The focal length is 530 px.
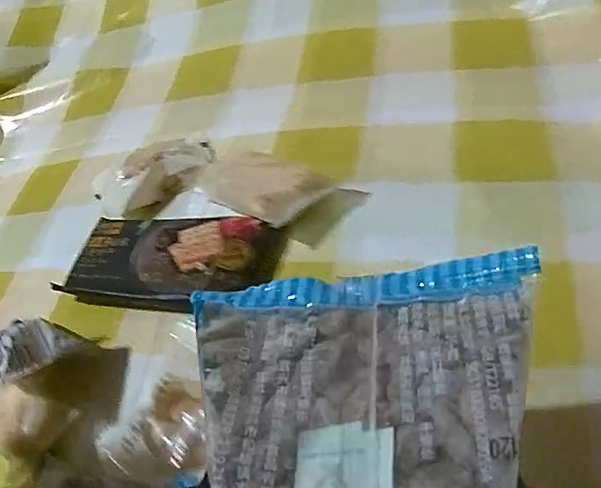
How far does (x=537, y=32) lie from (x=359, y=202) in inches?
7.68

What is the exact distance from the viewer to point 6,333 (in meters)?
0.226

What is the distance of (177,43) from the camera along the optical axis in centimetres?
44.3

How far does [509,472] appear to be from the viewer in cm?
7.8

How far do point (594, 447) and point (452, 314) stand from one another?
11.9 cm

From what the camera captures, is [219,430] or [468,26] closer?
[219,430]

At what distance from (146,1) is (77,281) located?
0.323 metres

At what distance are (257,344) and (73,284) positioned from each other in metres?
0.209

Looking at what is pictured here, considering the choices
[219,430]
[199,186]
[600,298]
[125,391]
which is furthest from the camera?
[199,186]

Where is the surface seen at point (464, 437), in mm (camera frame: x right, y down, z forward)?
(28, 33, 83)

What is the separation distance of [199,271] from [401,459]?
0.184 m

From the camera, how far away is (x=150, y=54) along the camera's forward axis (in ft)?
1.476

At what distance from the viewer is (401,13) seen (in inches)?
14.91

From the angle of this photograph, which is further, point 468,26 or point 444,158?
point 468,26

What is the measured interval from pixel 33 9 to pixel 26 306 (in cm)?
38.0

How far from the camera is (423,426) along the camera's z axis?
3.42 inches

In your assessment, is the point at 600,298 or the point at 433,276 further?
the point at 600,298

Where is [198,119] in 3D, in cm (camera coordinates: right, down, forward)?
(-7.6, -9.2, 38.1)

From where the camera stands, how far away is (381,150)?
30.5 centimetres

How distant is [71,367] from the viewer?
255 mm

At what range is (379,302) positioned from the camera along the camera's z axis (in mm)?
107

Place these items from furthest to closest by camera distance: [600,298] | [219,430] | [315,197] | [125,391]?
[315,197]
[125,391]
[600,298]
[219,430]

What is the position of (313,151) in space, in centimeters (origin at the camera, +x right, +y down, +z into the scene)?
(0.7, -5.6, 31.9)
